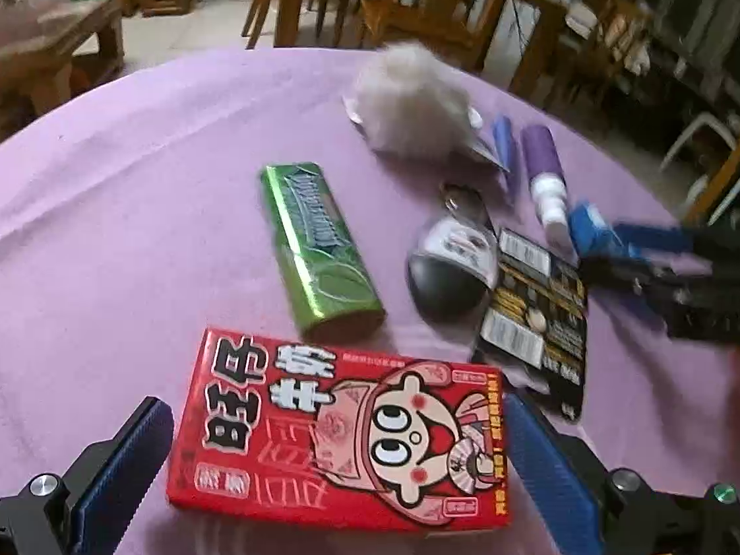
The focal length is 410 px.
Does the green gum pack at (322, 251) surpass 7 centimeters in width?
no
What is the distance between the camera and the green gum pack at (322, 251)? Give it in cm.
around 16.0 centimeters
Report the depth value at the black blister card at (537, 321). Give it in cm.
around 17.1 centimeters
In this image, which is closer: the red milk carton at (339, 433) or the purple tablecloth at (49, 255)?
the red milk carton
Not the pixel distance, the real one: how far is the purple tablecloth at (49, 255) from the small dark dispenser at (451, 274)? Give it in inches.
around 6.9 inches
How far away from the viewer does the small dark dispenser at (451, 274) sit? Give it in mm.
around 170 millimeters
